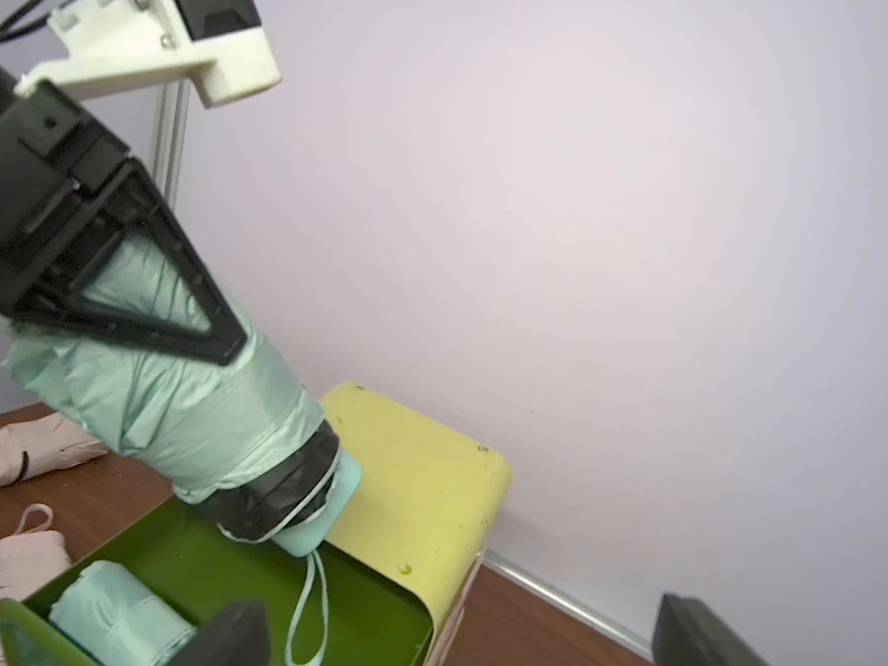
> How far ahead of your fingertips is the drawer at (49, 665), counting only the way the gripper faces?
10.3 centimetres
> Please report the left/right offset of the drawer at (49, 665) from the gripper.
19.7 centimetres to the left
